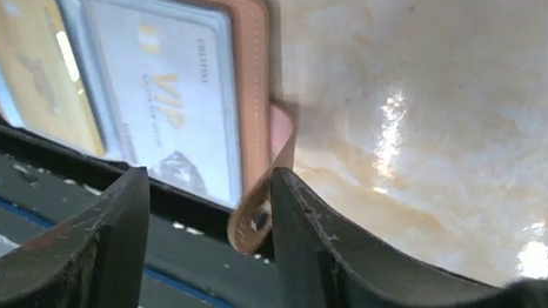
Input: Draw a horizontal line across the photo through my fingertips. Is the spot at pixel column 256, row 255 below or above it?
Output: In the photo, the spot at pixel column 256, row 255 is below the fingertips.
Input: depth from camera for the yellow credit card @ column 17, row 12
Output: Looks like 20.3 centimeters.
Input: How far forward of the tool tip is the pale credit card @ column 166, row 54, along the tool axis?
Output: That'd be 4.6 centimeters.
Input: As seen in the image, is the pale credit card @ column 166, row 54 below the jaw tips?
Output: No.
